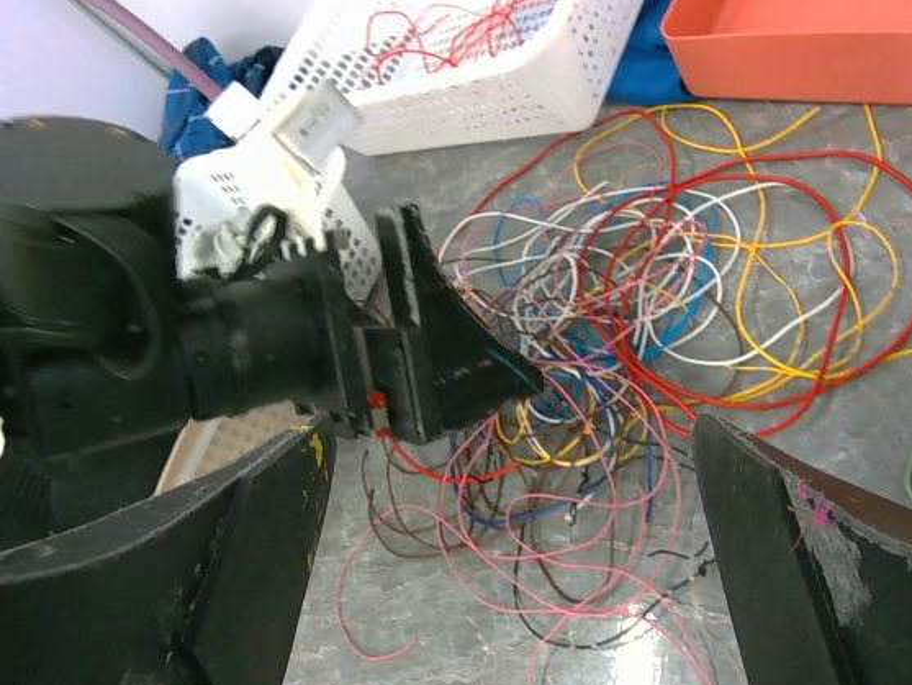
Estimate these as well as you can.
Operator: Viewed in portrait after an anticlockwise quarter-turn, does the orange tray near (812, 17) lie toward the bottom or top?
Robot: top
Operator: Within the frame, could more equal-width items be lined up side by side to the left of the orange tray near (812, 17) than to its right?
Robot: yes
